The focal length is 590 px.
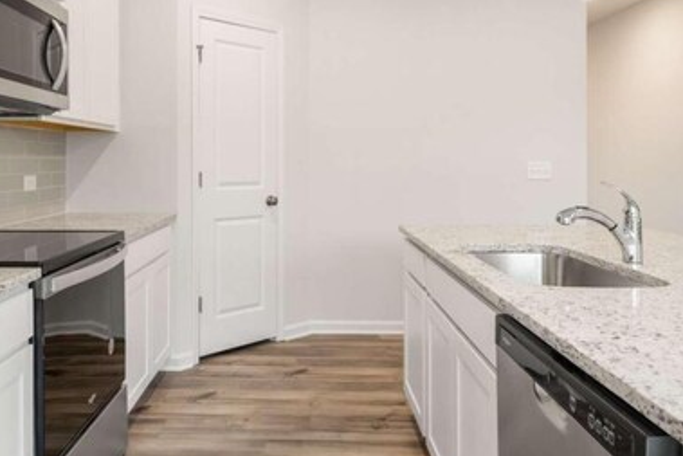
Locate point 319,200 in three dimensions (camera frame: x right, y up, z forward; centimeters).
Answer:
(-15, 19, 405)

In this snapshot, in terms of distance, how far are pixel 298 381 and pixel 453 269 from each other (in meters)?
1.69

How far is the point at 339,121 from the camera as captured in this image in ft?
13.1

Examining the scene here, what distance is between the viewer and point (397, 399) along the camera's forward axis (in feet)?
9.76

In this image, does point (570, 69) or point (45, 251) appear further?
point (570, 69)

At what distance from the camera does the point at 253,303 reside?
12.3ft

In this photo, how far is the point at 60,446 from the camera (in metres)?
1.72

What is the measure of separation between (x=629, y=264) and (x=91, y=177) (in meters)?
2.74

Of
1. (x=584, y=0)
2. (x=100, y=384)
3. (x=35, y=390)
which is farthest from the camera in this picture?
(x=584, y=0)

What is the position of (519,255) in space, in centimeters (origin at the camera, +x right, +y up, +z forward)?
(64, -9, 218)

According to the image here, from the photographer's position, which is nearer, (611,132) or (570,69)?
(570,69)

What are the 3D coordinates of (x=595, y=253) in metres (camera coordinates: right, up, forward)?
(0.81, -0.07, 1.95)

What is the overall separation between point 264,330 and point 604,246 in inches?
89.3

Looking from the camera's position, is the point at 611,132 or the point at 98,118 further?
the point at 611,132

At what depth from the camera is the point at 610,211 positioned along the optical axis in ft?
19.7

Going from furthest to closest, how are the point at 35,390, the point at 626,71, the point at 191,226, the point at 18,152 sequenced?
the point at 626,71
the point at 191,226
the point at 18,152
the point at 35,390

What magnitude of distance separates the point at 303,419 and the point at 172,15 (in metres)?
2.24

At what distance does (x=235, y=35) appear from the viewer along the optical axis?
136 inches

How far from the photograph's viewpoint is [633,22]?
5719 mm

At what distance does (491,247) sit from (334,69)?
2206mm

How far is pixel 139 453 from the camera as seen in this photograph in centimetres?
239

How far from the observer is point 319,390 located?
3.06 m

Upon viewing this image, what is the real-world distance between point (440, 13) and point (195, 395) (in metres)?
2.87
